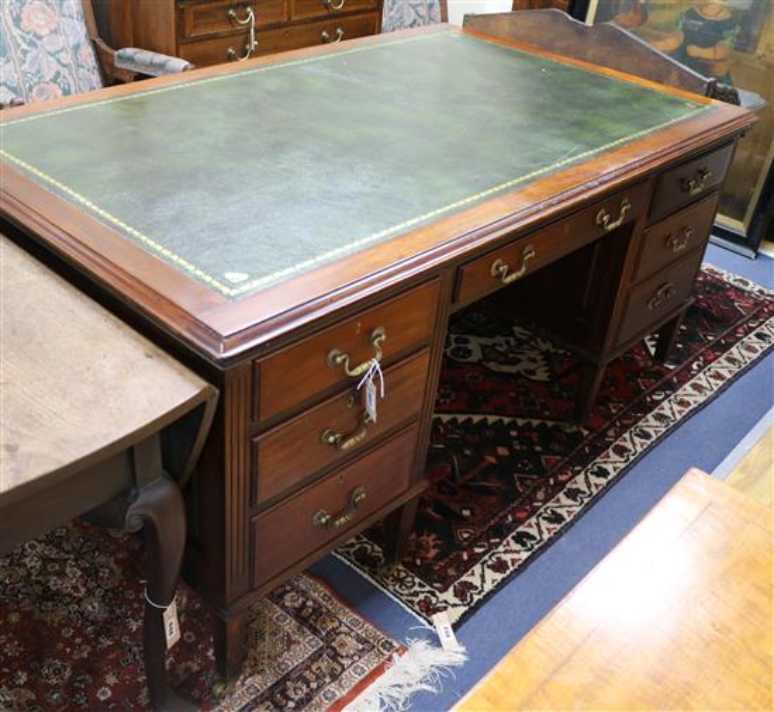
(1) Before I do anything, I need to know how wide the tapered desk leg at (231, 643) is.
Solution: 0.05 meters.
(2) How much length does the auction lot tag at (170, 625) have?
Solution: 0.08 meters.
(3) is the auction lot tag at (170, 625) over 0.01 meters wide
Solution: Yep.
(4) Measure the auction lot tag at (170, 625) to the tapered desk leg at (231, 643), straight line.
Solution: 0.16 meters.
